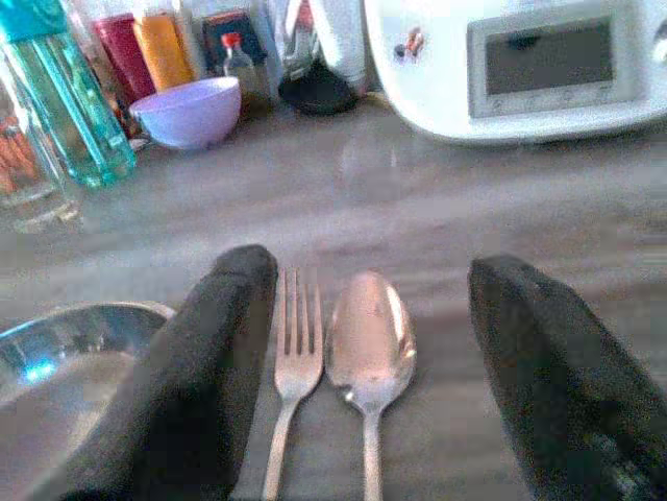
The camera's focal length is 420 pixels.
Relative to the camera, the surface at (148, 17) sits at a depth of 55 cm.
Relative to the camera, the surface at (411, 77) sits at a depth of 36 cm.
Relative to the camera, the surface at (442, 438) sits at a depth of 15 cm.
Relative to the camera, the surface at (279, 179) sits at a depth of 40 cm.
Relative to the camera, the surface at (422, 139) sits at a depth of 41 cm.
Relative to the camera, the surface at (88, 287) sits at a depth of 30 cm.
